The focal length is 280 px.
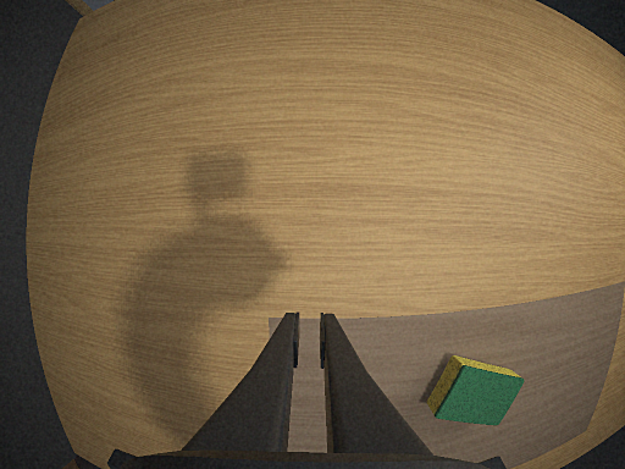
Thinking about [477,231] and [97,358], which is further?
[97,358]

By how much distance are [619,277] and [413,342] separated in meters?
0.407

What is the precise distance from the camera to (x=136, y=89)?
28.4cm

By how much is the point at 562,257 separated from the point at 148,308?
526 mm

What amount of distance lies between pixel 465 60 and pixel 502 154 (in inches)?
5.15

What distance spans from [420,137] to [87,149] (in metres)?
0.437

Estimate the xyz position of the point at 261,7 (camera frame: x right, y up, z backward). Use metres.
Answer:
(-0.068, 0.303, -0.277)

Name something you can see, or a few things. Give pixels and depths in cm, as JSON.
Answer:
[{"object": "sponge", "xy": [474, 392], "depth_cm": 22.6}]

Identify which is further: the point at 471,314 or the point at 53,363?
the point at 53,363

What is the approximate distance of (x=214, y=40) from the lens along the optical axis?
0.279 metres

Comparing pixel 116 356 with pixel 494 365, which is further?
pixel 116 356

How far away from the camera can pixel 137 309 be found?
279 millimetres

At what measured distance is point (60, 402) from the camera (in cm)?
28.9

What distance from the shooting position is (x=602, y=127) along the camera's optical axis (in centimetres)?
25.0

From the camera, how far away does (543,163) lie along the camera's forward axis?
0.258 m

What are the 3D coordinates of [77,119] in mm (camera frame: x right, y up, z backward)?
(-364, 178, -289)

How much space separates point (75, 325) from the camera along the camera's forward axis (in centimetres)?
28.5

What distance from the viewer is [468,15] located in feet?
0.865
